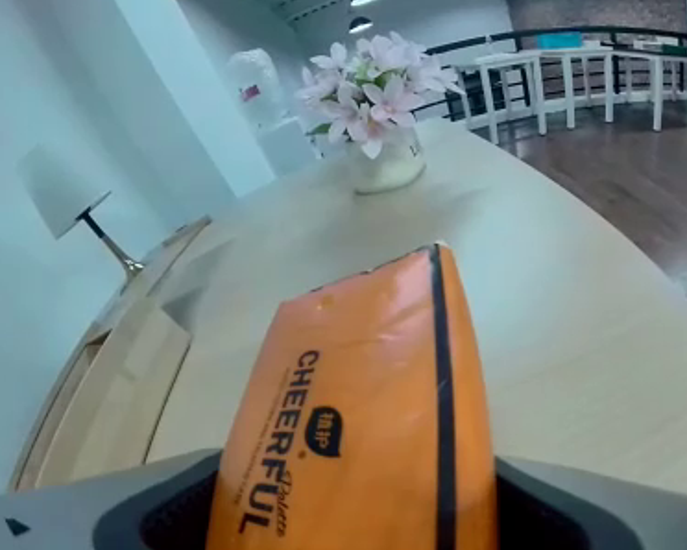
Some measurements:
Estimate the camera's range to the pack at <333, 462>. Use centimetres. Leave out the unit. 7.4
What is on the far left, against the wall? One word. Lamp
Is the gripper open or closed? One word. Open
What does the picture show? A gripper holds an orange pack over a pale wooden desk with a lamp and a pot of pink flowers, with white tables in the background.
